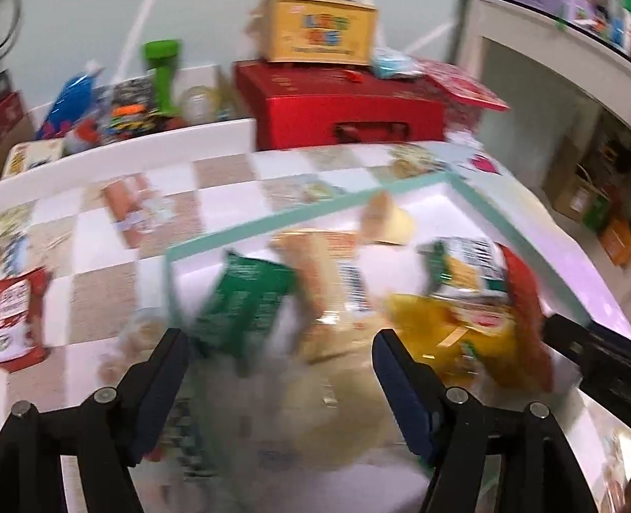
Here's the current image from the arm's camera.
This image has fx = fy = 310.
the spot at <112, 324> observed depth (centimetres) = 18.5
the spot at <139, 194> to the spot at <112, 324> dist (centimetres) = 13.3
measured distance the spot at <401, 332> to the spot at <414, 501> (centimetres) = 10.7
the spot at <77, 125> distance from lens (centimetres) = 37.0
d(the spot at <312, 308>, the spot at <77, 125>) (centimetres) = 49.6
